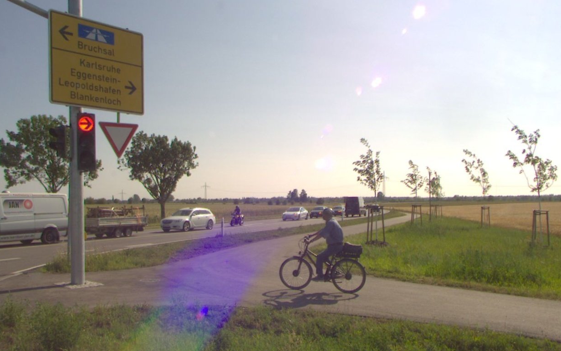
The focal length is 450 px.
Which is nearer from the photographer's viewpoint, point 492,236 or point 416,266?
point 416,266

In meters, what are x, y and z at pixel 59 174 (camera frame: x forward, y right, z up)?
(37.95, -19.12, 0.07)

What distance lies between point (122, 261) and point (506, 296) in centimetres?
974

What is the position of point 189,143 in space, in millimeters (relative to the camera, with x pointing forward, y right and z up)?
(50108, -10266, 3445)

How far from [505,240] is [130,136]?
22.9 m

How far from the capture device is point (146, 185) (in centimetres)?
4998

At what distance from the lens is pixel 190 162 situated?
53.4 meters

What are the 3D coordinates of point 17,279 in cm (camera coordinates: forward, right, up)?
(927, -568, -215)

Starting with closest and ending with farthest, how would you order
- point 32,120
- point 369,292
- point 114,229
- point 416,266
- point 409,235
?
point 369,292 < point 416,266 < point 114,229 < point 409,235 < point 32,120

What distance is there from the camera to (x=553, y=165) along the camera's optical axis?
72.7 feet

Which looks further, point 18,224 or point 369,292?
point 18,224

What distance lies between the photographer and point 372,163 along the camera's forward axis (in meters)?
21.7

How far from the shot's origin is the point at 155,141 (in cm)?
4751

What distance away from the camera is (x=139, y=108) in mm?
9943

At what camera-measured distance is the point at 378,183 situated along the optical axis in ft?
70.8

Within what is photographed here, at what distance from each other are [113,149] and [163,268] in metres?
3.71

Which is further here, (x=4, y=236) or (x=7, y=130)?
(x=7, y=130)

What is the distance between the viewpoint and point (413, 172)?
33.5 metres

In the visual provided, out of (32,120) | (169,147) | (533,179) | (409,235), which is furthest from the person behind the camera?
(169,147)

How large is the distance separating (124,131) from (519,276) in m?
9.92

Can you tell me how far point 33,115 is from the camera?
3755 centimetres

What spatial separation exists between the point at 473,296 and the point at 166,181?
134 feet

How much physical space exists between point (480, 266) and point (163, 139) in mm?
40274
